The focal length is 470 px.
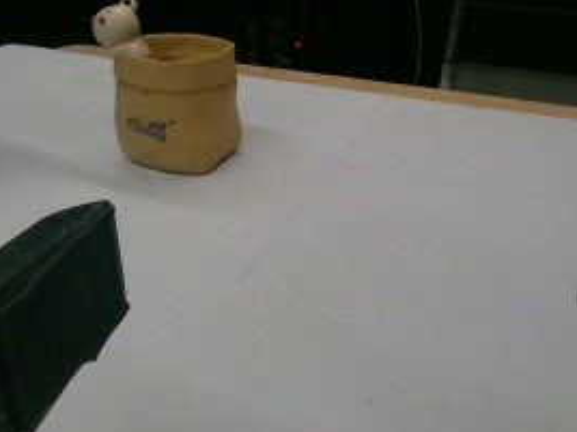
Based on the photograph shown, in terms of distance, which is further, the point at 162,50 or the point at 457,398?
the point at 162,50

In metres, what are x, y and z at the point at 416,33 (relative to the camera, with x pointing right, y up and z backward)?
(0.454, 0.647, -1.615)

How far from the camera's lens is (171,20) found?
1459 mm

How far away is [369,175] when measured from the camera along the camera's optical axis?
0.313 m

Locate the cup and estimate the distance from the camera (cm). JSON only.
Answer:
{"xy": [175, 108], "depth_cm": 28.9}

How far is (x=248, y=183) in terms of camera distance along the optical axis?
12.06 inches

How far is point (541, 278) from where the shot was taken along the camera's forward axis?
223mm

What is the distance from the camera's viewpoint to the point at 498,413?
0.539ft

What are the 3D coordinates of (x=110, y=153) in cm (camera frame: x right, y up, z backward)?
(-12.9, 4.6, -34.6)

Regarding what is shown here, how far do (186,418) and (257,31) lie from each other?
6.405ft

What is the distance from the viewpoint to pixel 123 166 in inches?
12.92

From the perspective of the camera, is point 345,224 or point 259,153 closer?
point 345,224

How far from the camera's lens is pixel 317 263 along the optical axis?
0.237 metres

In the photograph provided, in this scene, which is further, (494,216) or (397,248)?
(494,216)

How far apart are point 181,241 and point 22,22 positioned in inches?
56.81

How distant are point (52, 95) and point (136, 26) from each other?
211 millimetres

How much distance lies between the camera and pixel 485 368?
0.180 meters

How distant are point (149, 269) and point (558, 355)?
187 mm
